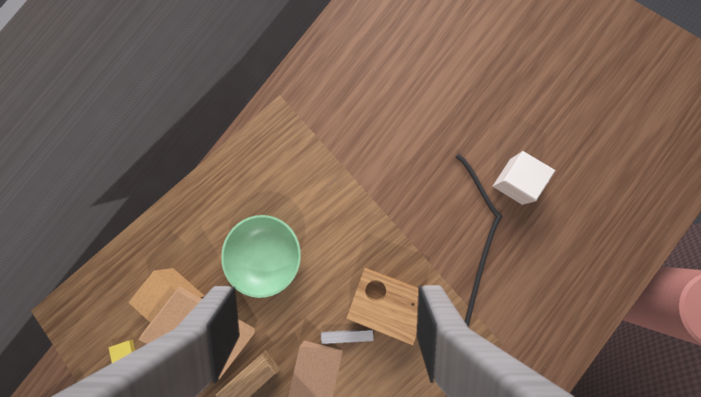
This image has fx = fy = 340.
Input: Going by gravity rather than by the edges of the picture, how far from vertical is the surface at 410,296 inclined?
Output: 90 degrees
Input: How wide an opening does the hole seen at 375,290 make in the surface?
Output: 0.025 meters
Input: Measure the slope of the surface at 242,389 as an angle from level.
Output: 0 degrees
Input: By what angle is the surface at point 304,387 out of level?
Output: 26 degrees
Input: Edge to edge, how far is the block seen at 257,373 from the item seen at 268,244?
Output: 0.071 meters
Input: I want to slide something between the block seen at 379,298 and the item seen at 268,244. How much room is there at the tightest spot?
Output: 0.078 meters
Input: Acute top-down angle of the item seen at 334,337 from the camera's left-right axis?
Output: 4 degrees
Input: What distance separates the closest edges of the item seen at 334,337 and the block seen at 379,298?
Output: 0.008 meters
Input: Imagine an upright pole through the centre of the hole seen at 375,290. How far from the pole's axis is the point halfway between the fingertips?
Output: 0.035 meters
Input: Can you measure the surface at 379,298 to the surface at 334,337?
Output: 0.077 meters
